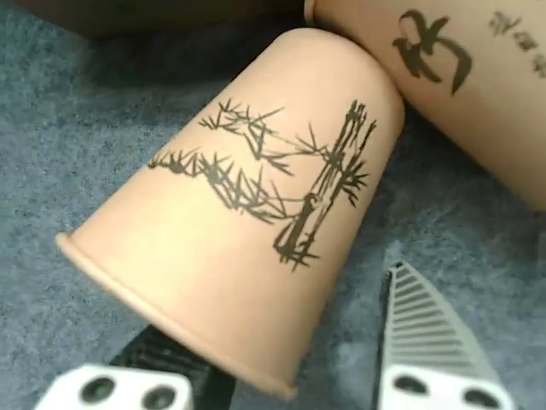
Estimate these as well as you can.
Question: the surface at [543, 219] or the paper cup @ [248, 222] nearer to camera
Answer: The closer one is the paper cup @ [248, 222].

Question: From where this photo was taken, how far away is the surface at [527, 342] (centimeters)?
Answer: Estimated at 14.0 cm.

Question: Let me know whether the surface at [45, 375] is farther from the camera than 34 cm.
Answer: No

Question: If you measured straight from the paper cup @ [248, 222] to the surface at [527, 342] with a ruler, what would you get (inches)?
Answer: They're about 4.8 in apart.

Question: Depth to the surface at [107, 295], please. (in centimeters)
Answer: It's roughly 19.8 cm from the lens.

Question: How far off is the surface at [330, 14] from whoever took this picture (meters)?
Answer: About 0.107 m.

